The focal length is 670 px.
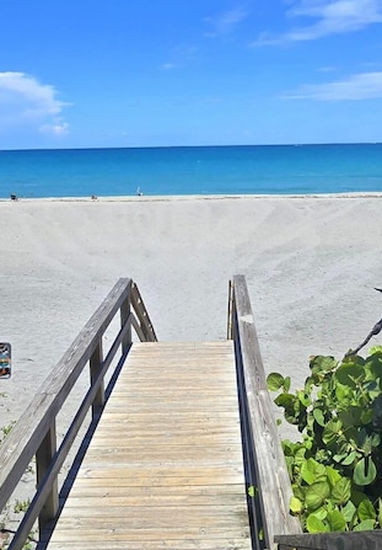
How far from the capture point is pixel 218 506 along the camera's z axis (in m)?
4.36

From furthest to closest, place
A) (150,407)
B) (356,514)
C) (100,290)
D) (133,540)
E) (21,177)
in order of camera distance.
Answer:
1. (21,177)
2. (100,290)
3. (150,407)
4. (133,540)
5. (356,514)

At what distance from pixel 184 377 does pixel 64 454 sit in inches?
106

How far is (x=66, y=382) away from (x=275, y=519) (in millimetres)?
1982

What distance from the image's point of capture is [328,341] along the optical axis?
10.3 meters

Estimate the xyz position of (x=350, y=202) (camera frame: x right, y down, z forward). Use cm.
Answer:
(626, -287, 2593)

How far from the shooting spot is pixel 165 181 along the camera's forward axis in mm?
64067

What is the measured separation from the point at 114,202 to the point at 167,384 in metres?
22.4

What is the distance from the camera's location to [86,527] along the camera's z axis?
4.17 meters

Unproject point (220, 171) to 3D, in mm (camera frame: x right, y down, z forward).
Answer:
(3460, -12147, 77320)

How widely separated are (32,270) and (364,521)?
1536 cm

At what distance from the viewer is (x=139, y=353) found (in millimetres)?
7762

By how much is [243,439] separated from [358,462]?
2.67 metres

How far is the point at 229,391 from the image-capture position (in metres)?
6.37

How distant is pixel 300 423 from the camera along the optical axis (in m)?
3.21

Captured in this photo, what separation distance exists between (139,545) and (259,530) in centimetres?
105

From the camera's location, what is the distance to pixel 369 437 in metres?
2.39

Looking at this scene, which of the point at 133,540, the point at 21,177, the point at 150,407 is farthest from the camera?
the point at 21,177

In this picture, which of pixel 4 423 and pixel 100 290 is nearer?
pixel 4 423

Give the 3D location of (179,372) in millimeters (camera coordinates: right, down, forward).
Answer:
(-113, 999, 7035)

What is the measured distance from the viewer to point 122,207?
85.0ft

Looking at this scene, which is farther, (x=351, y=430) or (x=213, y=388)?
(x=213, y=388)
